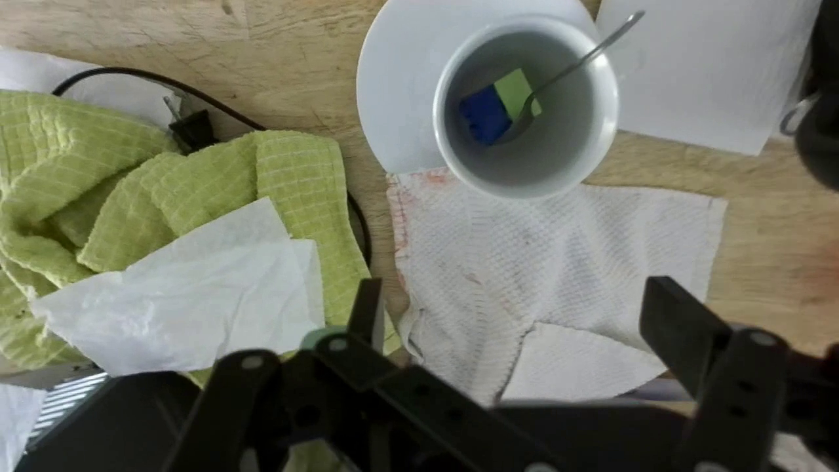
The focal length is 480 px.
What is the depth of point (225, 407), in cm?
9.3
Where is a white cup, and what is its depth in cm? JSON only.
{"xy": [531, 168], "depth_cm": 28.0}
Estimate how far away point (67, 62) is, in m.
0.343
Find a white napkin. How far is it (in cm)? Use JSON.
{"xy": [219, 295], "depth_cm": 31.0}
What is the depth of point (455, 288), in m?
0.369
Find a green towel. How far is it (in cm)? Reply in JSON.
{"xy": [106, 194], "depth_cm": 33.6}
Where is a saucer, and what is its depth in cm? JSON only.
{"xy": [421, 28], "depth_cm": 32.5}
